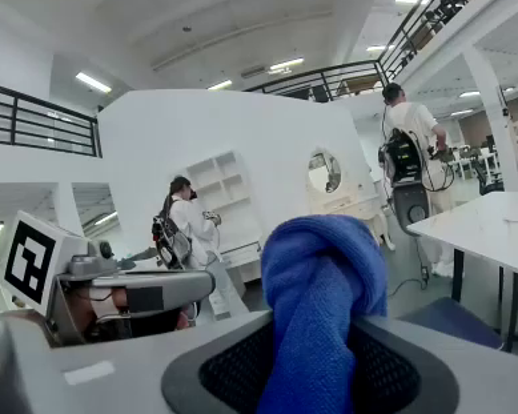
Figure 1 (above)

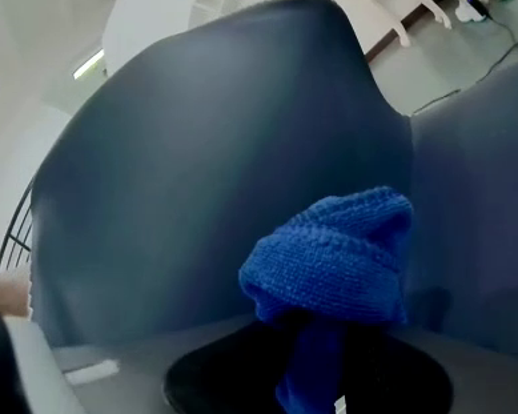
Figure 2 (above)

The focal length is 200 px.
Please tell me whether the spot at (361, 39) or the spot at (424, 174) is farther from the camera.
The spot at (361, 39).
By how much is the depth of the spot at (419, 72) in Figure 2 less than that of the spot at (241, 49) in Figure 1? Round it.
4.7 meters.
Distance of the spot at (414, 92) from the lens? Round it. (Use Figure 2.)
About 0.8 meters.
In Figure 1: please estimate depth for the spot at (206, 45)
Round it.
About 5.1 meters.
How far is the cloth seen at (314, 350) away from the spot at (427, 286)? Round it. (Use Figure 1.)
About 1.9 meters.
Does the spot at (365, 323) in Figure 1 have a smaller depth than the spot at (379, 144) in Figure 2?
Yep.
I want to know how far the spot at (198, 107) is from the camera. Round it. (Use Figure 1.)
About 2.9 meters.
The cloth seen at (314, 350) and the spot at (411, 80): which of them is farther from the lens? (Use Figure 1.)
The spot at (411, 80).
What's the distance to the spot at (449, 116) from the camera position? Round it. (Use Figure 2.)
About 0.2 meters.
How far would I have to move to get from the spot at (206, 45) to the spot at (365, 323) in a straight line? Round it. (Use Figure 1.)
About 7.1 meters.
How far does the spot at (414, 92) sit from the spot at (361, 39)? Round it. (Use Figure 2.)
About 1.2 meters.
